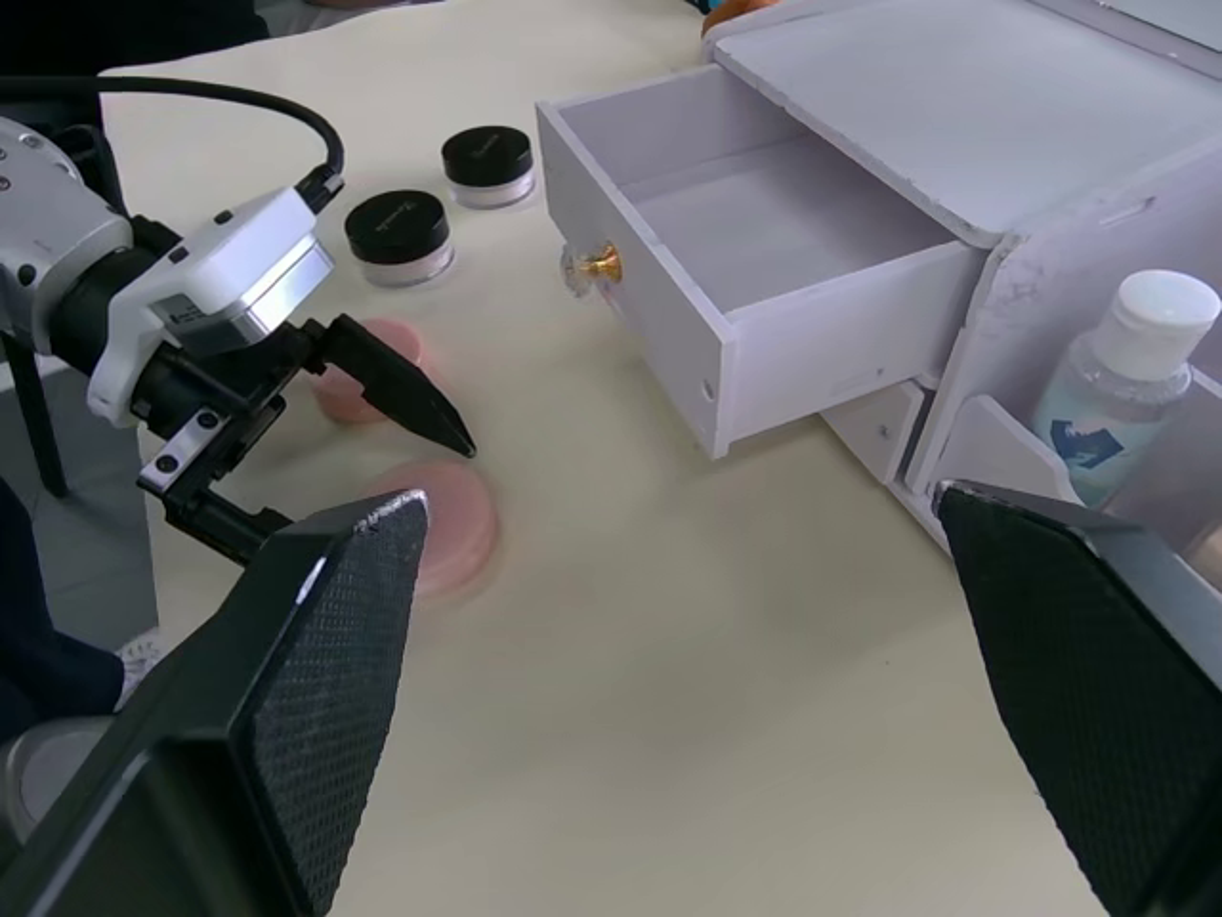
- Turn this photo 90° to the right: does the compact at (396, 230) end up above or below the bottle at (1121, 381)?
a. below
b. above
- b
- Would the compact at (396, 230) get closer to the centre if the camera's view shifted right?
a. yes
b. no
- b
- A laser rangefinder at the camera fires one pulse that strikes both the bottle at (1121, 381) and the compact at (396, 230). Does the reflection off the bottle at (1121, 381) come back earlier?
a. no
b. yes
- b
